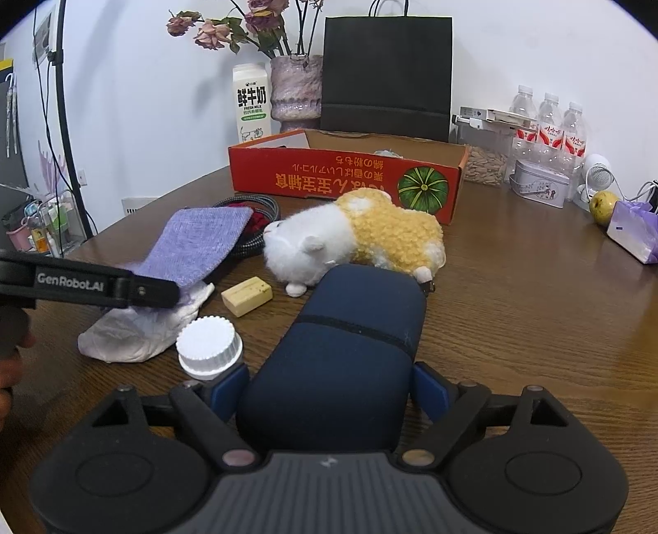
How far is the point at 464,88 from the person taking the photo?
0.48m

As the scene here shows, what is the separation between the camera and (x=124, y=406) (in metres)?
0.07

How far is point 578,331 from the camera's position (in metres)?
0.18

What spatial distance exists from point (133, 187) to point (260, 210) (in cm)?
106.4

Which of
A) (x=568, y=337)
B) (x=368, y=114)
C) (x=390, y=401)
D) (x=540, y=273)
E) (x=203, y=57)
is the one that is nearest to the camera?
(x=390, y=401)

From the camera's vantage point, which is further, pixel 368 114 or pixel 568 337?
pixel 368 114

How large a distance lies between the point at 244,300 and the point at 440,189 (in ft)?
0.78

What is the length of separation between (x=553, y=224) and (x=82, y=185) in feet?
5.99

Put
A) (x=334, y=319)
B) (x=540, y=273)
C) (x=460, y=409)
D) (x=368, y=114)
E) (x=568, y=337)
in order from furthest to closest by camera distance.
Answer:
1. (x=368, y=114)
2. (x=540, y=273)
3. (x=568, y=337)
4. (x=334, y=319)
5. (x=460, y=409)

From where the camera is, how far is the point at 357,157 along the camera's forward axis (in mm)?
322

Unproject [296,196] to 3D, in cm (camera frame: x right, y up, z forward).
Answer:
(-4.6, 13.5, 39.2)

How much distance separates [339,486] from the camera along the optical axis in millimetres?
48

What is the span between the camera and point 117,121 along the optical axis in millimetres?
812

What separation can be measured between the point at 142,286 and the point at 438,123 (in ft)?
1.72

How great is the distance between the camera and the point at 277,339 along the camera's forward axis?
0.19 meters

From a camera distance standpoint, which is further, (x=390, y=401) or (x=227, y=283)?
(x=227, y=283)

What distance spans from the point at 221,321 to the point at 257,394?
7.6 cm

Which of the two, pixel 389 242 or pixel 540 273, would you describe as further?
pixel 540 273

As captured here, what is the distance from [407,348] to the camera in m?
0.14

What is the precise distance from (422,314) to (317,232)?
8.9cm

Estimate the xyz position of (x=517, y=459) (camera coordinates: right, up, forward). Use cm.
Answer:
(4.0, -3.4, 4.9)

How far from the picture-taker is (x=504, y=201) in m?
0.42

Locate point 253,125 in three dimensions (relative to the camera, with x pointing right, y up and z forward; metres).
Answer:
(-0.156, 0.350, 0.541)
